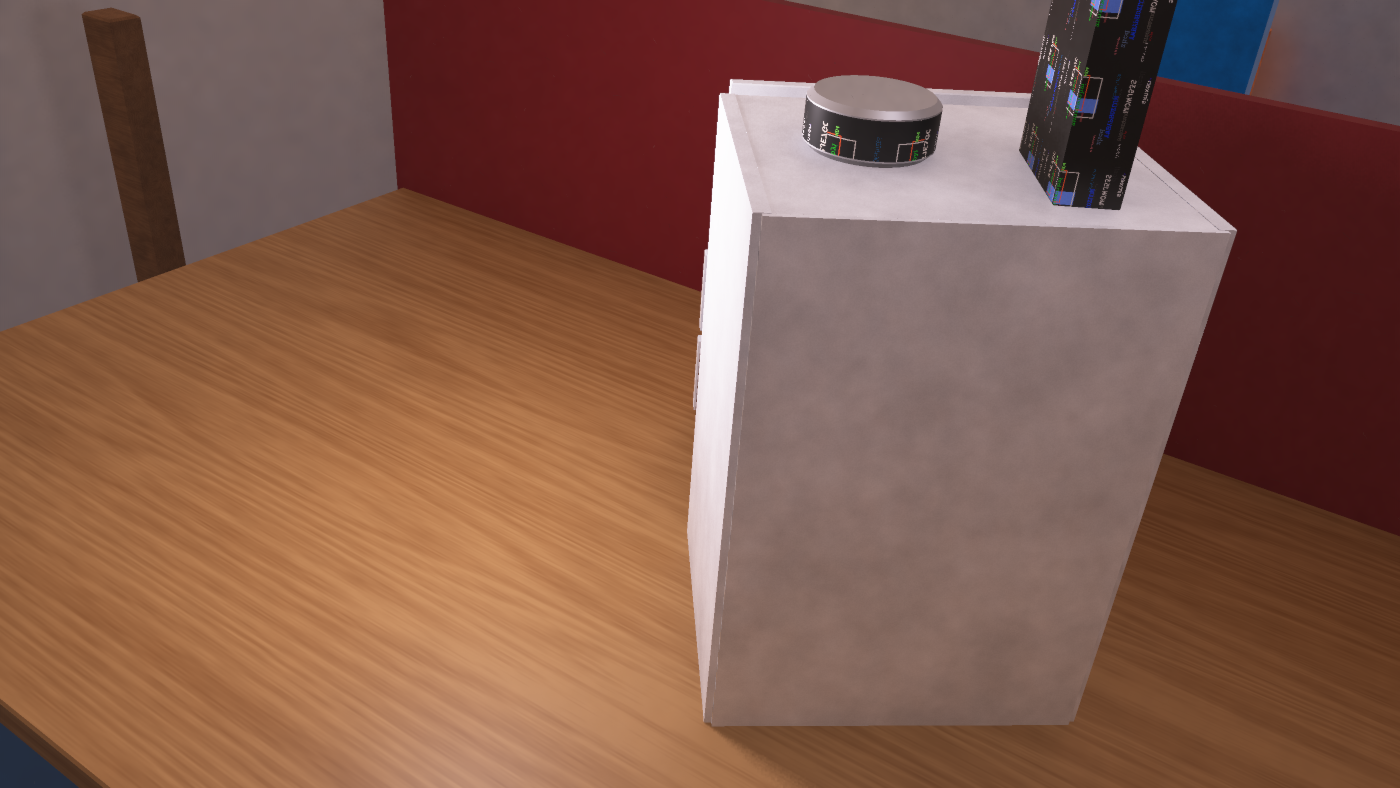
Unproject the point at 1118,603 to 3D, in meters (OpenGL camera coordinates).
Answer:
(0.355, -0.178, -0.960)

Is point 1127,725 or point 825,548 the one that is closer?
point 825,548

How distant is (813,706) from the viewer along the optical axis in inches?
31.89

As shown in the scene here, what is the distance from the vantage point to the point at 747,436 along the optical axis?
27.00 inches

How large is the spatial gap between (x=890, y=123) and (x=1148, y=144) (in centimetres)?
49.2

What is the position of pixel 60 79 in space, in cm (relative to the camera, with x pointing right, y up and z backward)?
(-143.2, 70.4, -253.5)

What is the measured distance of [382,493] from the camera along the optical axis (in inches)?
40.30

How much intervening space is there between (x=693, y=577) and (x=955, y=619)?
23.7 centimetres

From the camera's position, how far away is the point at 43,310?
2.700 metres

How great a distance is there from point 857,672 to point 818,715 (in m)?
0.048

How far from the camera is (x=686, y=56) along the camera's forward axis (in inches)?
50.98

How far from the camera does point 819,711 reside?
0.813m

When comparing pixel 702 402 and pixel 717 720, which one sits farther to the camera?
pixel 702 402

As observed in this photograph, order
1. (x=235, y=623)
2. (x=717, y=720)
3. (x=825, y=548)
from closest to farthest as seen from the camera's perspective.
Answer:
(x=825, y=548), (x=717, y=720), (x=235, y=623)

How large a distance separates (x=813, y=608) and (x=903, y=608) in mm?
62

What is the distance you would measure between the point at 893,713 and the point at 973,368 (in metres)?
0.288

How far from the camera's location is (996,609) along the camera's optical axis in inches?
30.42

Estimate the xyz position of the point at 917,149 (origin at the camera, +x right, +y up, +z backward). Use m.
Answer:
(0.132, 0.149, -0.689)

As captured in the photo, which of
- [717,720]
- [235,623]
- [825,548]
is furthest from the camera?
[235,623]

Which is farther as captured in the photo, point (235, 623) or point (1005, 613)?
point (235, 623)

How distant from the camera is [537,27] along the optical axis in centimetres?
139.8

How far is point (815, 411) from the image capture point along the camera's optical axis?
0.680m

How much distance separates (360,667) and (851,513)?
1.278ft
